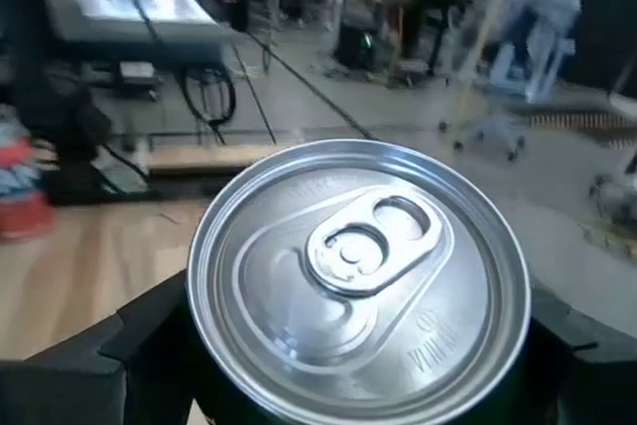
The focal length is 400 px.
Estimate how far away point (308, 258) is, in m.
0.073
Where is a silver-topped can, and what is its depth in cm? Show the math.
Location: (358, 283)
Edge pixels: (188, 286), (528, 286)
Size in pixels = 528 - 188 = 340 px
Actual size ≈ 6.0 cm
Depth = focal length × actual size / size in pixels = 400 × 6.0 / 340 = 7.1 cm
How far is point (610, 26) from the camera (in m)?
3.645
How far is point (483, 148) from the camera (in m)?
3.278
